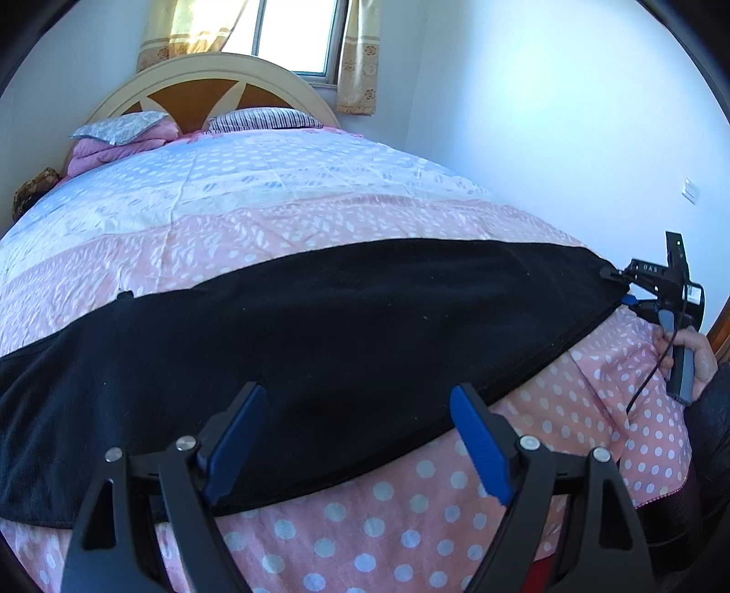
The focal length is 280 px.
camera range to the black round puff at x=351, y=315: Not in the image.
pink dotted bedspread position in the image: x=365, y=538
the white wall at x=548, y=114 z-depth: 93.4cm.
